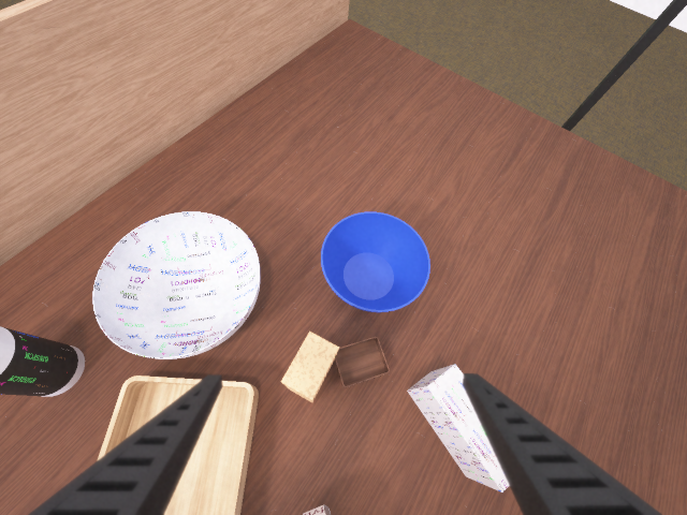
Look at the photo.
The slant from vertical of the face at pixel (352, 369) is 90°.
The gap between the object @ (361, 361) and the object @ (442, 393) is 0.038 m.
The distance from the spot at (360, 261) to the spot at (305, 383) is 0.267 m.
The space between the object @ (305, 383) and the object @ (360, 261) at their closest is 0.074 m.
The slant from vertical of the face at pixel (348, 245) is 34°.
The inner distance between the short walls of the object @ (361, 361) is 0.069 m.
